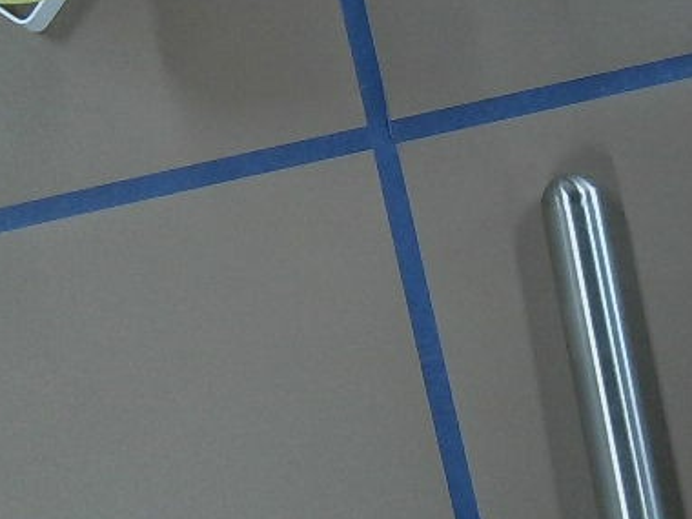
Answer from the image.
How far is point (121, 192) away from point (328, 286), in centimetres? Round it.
approximately 9 cm
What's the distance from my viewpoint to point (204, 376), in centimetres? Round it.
approximately 35 cm
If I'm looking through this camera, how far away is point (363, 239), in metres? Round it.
approximately 0.35 m
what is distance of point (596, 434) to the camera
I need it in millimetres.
approximately 332 mm
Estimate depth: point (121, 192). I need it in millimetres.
approximately 352 mm
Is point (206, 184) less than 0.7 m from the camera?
yep
